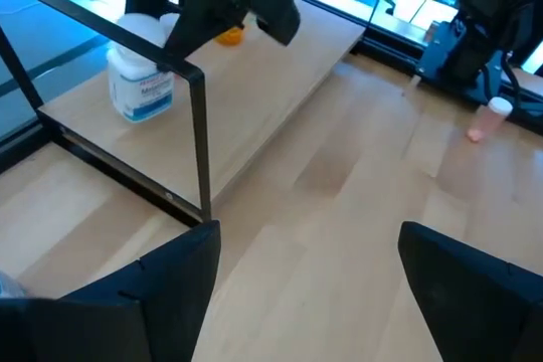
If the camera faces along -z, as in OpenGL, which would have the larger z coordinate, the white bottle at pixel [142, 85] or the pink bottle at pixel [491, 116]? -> The white bottle.
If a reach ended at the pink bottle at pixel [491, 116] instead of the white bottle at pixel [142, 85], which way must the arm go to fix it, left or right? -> Left.
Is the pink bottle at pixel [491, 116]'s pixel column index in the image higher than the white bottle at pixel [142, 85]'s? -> Yes.
